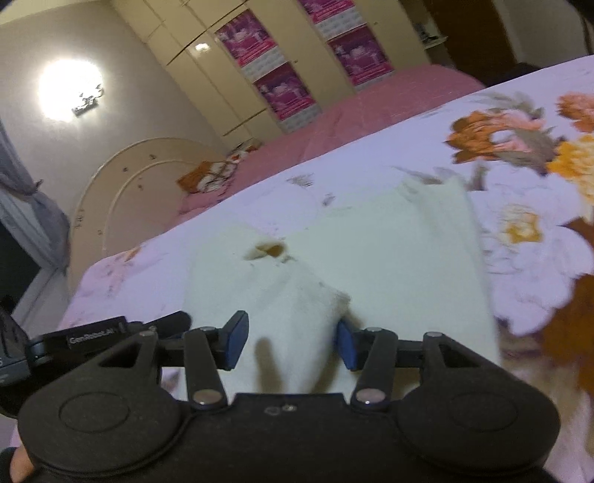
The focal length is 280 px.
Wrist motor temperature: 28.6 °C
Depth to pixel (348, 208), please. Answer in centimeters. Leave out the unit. 27.5
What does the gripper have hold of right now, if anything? A pale, whitish cloth
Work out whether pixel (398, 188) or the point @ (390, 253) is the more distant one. pixel (398, 188)
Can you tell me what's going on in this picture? A black gripper with blue fingertips is pinching a pale cloth on a flowery sheet, in a bedroom with a pink-covered bed and cupboards behind.
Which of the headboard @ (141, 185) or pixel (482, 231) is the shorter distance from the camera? pixel (482, 231)
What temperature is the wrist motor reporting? 28.6 °C
